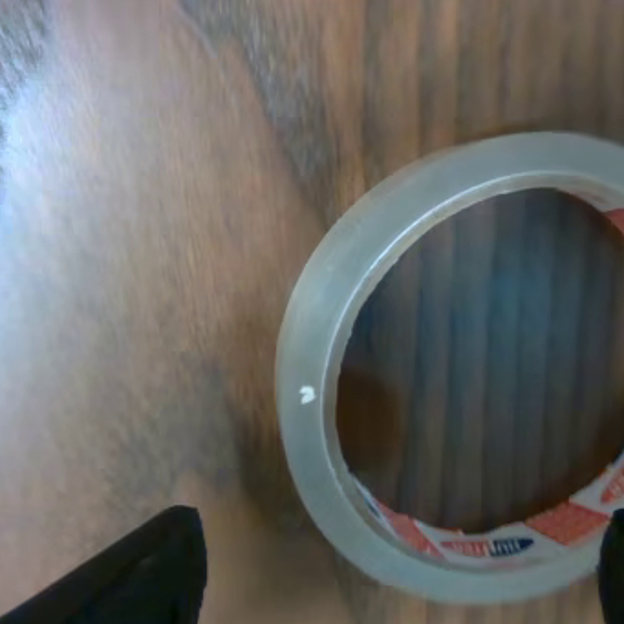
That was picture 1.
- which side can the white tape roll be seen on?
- right
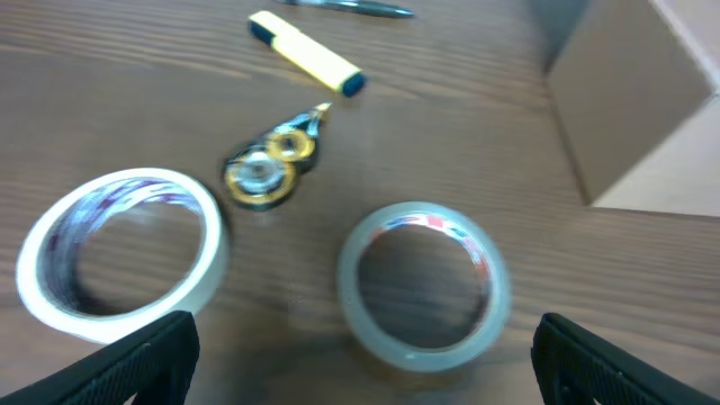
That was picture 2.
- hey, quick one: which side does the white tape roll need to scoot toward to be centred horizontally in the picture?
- right
